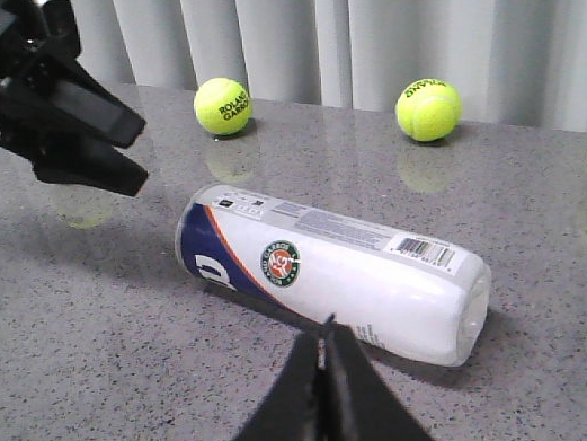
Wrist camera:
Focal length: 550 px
(1) Between the spot at pixel x=532, y=142 and the spot at pixel x=285, y=303, which is further from where the shot was taken?
Solution: I think the spot at pixel x=532, y=142.
(2) How far away from the viewer does the spot at pixel x=513, y=311 sit? I need it in millimeters.
Solution: 370 mm.
(3) Work out how far the spot at pixel x=201, y=58 is from the spot at pixel x=547, y=212. I need it in millimeters.
Solution: approx 556 mm
(4) From the camera, how far is the spot at pixel x=201, y=58? I need it in millimeters.
Solution: Maybe 828 mm.
(5) Work out how much farther the spot at pixel x=371, y=187 lies from the camera than the spot at pixel x=72, y=344 does. I need it in millimeters.
Solution: Close to 143 mm.
(6) How much is the distance from the spot at pixel x=513, y=311 to the spot at pixel x=371, y=187? I need it in millimeters.
Solution: ~204 mm
